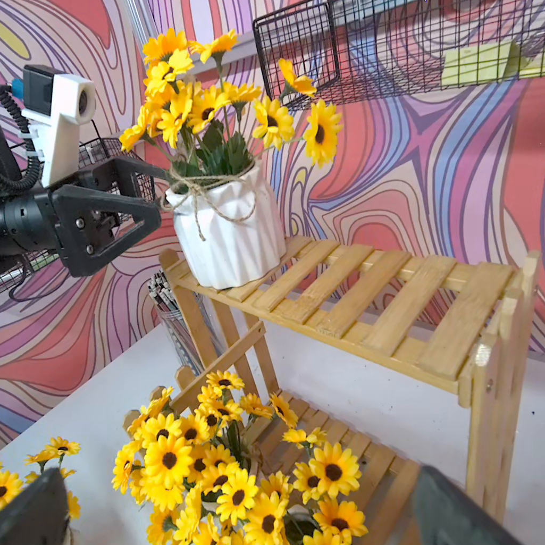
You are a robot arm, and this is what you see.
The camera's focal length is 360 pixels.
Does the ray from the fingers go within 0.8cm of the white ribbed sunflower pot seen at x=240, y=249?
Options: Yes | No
No
